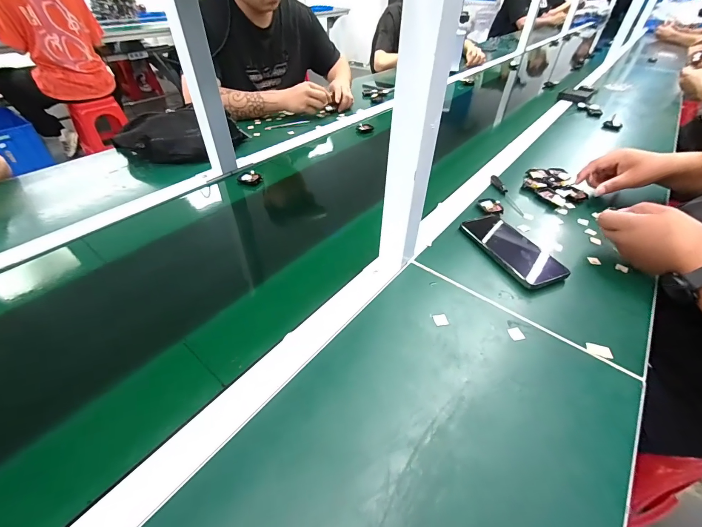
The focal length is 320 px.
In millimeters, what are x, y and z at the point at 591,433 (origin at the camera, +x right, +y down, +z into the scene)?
(232, 164, 304)

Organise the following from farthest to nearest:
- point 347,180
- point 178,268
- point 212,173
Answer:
1. point 347,180
2. point 178,268
3. point 212,173

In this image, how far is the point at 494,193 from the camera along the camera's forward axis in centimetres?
63.9

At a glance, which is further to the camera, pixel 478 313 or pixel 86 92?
pixel 86 92

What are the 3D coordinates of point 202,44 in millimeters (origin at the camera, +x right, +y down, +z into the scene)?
(-253, -373, 537)

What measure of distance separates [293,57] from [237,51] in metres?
0.196

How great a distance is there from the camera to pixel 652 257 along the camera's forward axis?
439 millimetres

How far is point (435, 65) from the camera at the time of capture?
294mm

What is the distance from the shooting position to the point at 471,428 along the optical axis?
308 mm

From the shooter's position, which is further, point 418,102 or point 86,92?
point 86,92

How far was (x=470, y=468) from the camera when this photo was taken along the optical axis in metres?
0.284

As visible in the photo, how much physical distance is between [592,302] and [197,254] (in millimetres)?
810

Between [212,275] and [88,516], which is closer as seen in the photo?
[88,516]

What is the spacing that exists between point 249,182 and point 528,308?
0.553 meters

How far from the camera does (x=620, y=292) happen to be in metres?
0.452

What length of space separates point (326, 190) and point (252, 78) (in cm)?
47.6

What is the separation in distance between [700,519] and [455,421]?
3.843ft

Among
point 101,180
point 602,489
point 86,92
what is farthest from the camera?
point 86,92

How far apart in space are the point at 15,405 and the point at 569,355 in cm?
105.3

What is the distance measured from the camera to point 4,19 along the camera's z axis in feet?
5.664

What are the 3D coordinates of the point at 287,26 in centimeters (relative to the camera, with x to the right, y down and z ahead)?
(-20.7, -77.1, 102.5)

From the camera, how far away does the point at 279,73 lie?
3.524 feet

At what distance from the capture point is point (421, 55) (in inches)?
11.54
